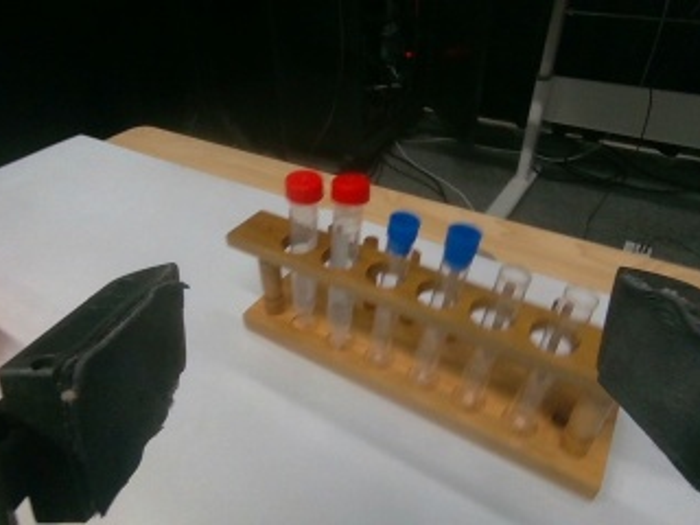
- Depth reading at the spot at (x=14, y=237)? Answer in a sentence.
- Its depth is about 45.2 cm.
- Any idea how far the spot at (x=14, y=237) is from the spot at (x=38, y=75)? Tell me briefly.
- Just about 94.6 cm.
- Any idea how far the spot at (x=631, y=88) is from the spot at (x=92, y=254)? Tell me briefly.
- roughly 155.0 cm
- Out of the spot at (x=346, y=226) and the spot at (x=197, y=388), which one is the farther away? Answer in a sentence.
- It's the spot at (x=197, y=388).
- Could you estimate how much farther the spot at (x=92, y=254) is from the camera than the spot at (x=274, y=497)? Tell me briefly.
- About 17.7 cm further away.
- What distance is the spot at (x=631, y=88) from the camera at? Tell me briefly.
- 142.2 cm, roughly.
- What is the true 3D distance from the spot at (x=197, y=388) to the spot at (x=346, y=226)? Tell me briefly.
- Best guess: 14.9 cm.
